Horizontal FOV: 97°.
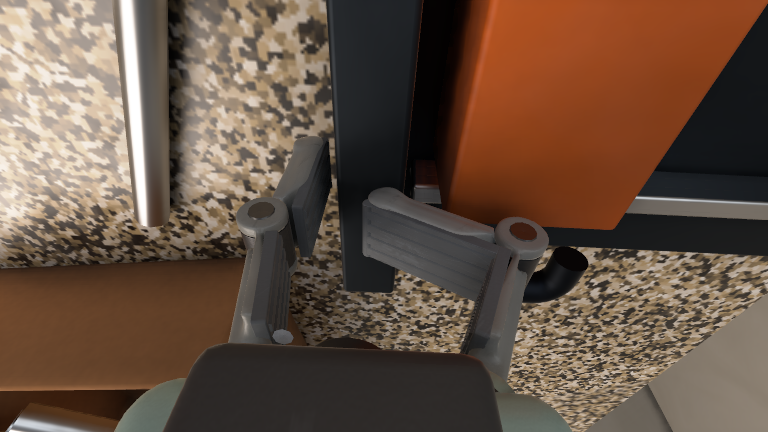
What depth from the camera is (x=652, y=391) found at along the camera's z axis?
1.956m

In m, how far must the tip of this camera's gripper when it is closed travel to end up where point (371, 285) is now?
0.046

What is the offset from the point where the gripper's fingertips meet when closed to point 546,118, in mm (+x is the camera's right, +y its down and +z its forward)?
(47, -14, -44)

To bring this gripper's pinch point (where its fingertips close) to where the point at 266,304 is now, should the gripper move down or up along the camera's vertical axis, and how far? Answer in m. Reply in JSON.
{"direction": "down", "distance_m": 0.033}

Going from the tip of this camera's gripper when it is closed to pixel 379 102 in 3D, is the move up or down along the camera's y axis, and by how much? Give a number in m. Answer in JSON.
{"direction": "up", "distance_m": 0.019}

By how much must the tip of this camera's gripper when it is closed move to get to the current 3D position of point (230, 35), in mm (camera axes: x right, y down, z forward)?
(-63, -65, 12)

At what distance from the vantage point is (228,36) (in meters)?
0.148

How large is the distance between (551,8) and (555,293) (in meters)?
0.095

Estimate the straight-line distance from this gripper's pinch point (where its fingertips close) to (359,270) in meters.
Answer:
0.037

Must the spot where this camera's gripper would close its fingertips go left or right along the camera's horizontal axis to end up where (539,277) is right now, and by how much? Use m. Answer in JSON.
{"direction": "right", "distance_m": 0.063}

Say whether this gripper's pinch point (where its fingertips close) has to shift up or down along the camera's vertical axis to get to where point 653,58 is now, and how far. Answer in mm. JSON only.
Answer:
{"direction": "up", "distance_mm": 25}

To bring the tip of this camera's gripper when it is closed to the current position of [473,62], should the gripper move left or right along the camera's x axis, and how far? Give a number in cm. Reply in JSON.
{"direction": "right", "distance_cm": 2.6}

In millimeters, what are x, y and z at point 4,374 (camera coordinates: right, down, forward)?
(-211, 88, 191)

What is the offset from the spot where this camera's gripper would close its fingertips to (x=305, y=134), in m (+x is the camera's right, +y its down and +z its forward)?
(-0.037, -0.030, 0.043)

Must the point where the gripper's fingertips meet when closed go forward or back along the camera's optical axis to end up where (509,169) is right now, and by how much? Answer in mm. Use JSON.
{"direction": "back", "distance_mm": 33}

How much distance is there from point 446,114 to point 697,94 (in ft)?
0.222

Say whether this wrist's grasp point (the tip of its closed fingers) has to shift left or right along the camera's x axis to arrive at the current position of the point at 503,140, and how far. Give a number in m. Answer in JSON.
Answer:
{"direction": "right", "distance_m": 0.037}

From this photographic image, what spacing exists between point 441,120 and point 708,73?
0.075 m

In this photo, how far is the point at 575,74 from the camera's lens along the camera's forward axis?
0.277 ft

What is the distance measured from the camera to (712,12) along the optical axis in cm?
7.5
